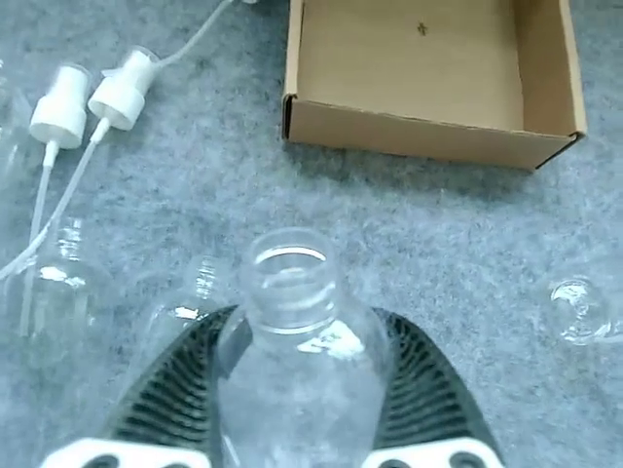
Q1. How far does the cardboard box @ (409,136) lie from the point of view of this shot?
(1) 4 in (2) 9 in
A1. (2) 9 in

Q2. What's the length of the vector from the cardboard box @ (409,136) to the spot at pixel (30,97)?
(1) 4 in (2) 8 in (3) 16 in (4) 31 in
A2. (2) 8 in

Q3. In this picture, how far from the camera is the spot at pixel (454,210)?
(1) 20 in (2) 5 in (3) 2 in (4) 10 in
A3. (4) 10 in

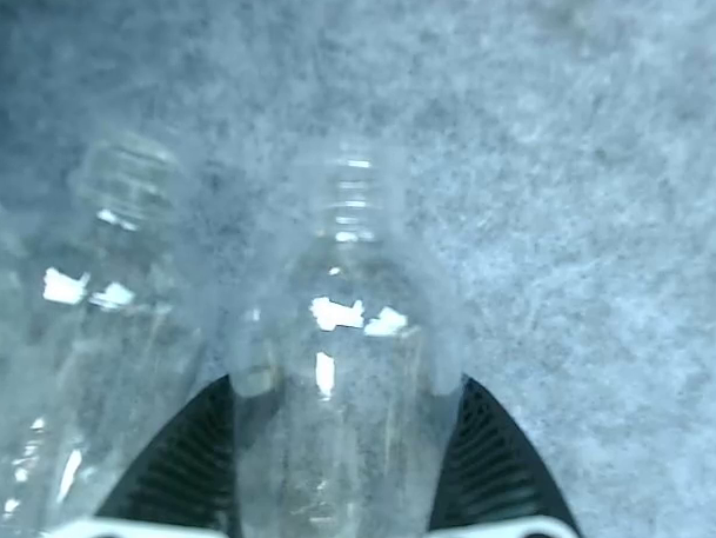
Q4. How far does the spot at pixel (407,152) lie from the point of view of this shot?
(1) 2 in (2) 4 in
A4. (2) 4 in

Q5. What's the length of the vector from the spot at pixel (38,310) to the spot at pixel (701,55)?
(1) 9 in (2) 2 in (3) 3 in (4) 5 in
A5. (4) 5 in

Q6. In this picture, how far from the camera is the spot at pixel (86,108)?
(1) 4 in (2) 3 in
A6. (1) 4 in

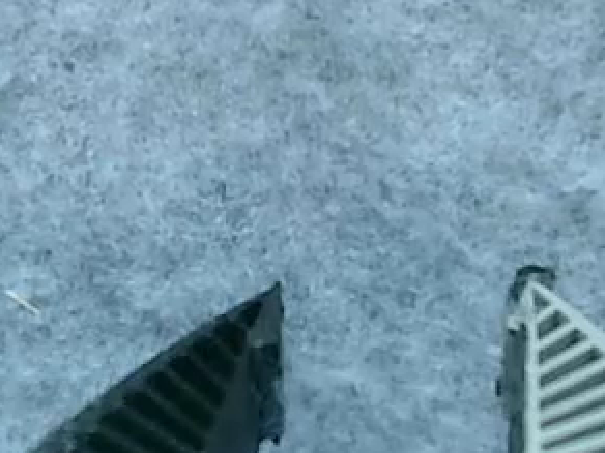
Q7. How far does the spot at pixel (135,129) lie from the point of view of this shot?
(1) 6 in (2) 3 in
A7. (1) 6 in

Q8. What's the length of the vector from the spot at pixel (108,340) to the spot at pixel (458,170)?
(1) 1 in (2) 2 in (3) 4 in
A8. (2) 2 in

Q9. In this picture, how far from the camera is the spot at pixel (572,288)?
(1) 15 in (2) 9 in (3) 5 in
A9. (3) 5 in

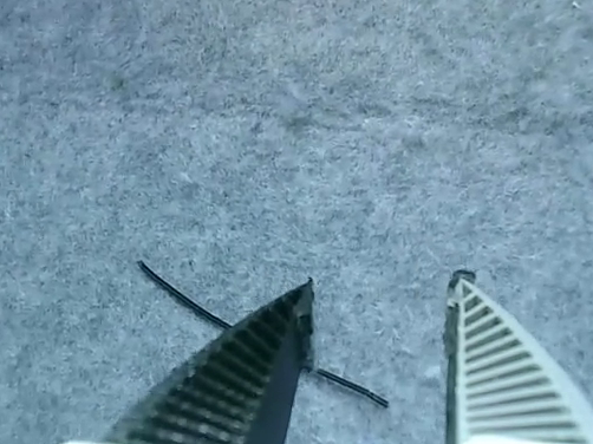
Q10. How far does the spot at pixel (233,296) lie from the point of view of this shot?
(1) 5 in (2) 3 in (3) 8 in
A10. (3) 8 in

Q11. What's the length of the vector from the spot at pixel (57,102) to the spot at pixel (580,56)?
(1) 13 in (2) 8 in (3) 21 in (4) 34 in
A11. (2) 8 in

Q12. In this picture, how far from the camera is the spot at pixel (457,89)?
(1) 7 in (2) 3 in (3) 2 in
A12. (1) 7 in

